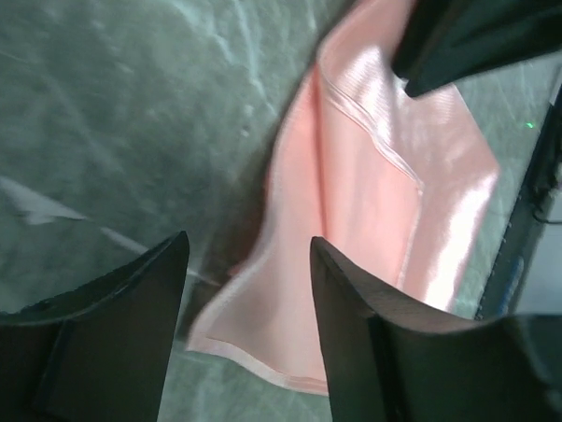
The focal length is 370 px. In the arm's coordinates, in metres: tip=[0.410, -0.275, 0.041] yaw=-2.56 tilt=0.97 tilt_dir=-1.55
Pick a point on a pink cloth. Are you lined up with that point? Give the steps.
Pink cloth: at (380, 172)
Where the gripper would land if lowered vertically: (215, 233)
Error right in the picture ≈ 0.126 m
Error up in the picture ≈ 0.026 m
Picture right, in the arm's axes = (cos(yaw), sin(yaw)) = (cos(-2.56), sin(-2.56)) = (-0.836, -0.549)
Picture up, in the arm's axes = (-sin(yaw), cos(yaw)) = (0.549, -0.836)
Move = error right · picture right + error up · picture up = 0.126 · (-0.836, -0.549) + 0.026 · (0.549, -0.836) = (-0.091, -0.091) m
New position = tip + move = (0.410, -0.275) + (-0.091, -0.091) = (0.319, -0.366) m
Distance to move = √((-0.091)² + (-0.091)²) = 0.129 m
Lined up (within 0.02 m)? 0.129 ≥ 0.02, so no
